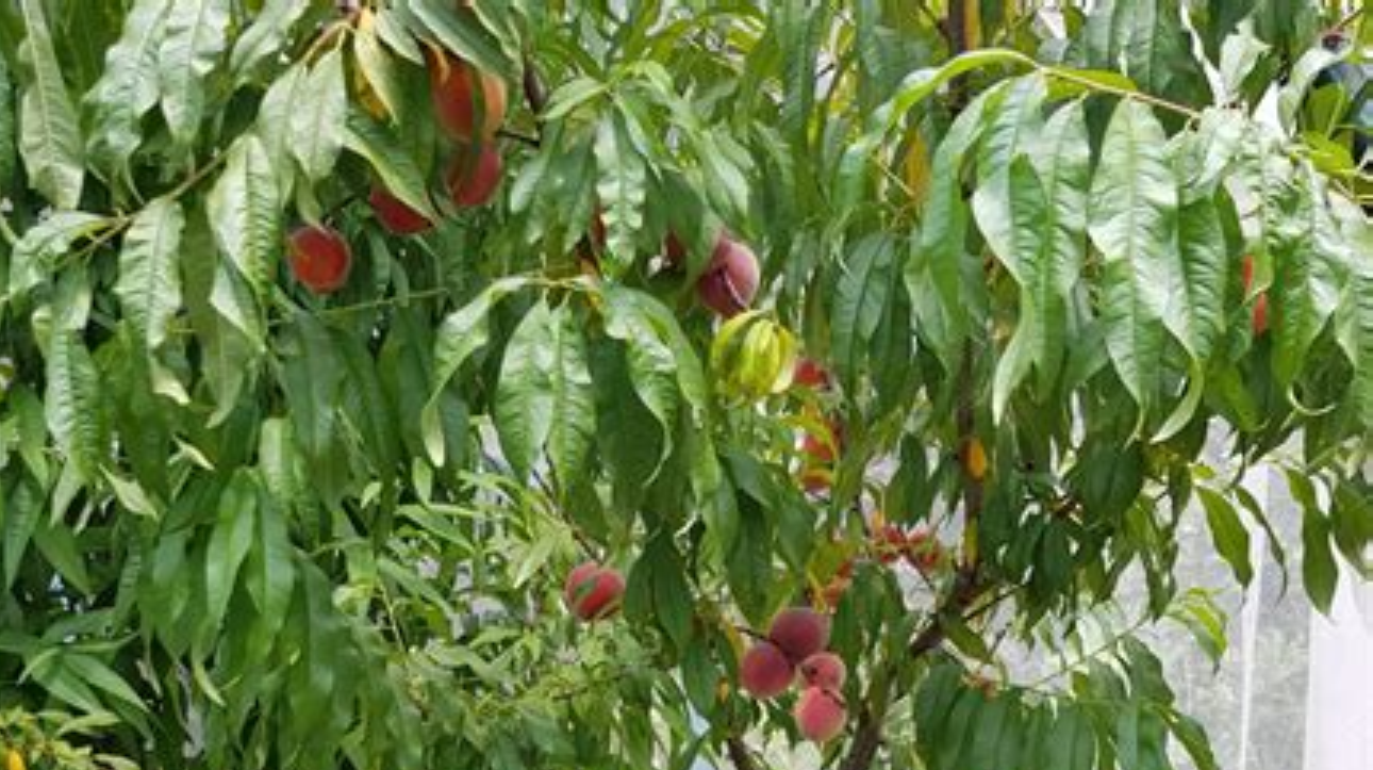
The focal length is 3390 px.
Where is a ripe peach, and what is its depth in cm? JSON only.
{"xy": [467, 100], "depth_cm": 191.6}
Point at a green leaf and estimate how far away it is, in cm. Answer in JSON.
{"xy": [1135, 247], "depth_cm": 176.8}
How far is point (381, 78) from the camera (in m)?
1.826
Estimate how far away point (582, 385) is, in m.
1.906
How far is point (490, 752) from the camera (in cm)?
257.9
